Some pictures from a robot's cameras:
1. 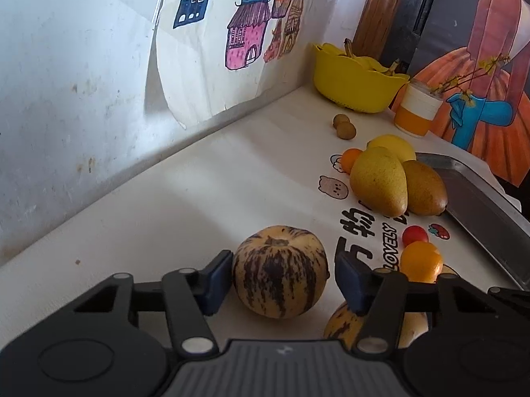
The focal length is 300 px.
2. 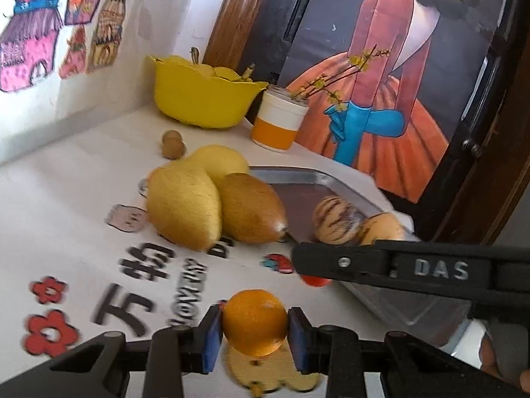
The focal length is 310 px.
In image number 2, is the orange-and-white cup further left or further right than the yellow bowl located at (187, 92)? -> right
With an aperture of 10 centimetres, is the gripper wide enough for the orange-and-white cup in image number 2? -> yes
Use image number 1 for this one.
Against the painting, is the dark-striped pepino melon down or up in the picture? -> down
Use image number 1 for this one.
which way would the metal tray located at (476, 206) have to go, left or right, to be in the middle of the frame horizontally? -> left
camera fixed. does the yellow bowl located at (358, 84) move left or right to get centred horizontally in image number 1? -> left
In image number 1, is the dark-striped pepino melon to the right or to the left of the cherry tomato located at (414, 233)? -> left
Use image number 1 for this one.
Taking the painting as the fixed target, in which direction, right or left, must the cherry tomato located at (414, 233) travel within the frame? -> left
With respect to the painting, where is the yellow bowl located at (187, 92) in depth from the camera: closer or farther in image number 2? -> farther
